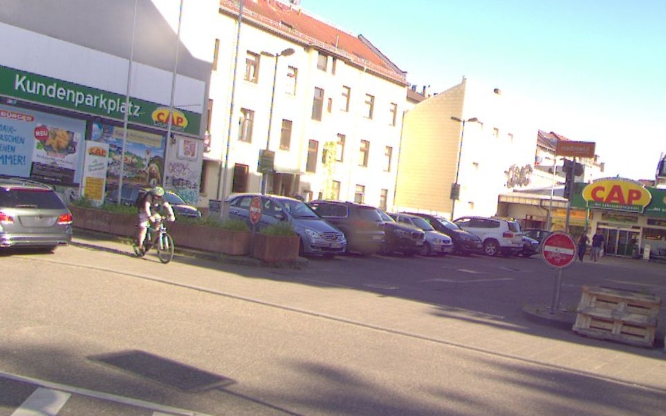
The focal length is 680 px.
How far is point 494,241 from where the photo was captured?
28959 mm

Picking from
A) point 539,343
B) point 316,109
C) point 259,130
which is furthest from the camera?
point 316,109

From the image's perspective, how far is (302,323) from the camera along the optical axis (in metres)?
10.3

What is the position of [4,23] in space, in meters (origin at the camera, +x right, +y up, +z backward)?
(-11.94, 6.54, -28.04)

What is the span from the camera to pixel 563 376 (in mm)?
8116

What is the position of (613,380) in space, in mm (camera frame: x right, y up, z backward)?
(3563, -2119, -8196)

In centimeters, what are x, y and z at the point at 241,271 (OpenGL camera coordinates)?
(-200, -139, -1596)

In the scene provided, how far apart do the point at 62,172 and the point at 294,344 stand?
23.9 metres

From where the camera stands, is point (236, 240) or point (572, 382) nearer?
point (572, 382)

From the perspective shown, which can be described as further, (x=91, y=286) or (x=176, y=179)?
(x=176, y=179)

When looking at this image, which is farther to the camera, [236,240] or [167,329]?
[236,240]

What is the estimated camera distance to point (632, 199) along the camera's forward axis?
165 feet

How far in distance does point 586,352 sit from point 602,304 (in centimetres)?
152

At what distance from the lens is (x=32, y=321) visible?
8.42 meters

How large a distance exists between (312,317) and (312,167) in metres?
38.1

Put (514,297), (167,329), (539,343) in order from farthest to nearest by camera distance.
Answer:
1. (514,297)
2. (539,343)
3. (167,329)

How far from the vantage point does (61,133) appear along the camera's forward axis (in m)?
29.9

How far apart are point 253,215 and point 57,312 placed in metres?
8.01

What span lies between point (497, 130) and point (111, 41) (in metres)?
35.3

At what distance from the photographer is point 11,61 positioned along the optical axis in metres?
28.3

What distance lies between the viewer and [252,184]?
4505cm

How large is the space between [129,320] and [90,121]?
22.8 m

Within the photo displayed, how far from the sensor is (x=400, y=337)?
33.3ft
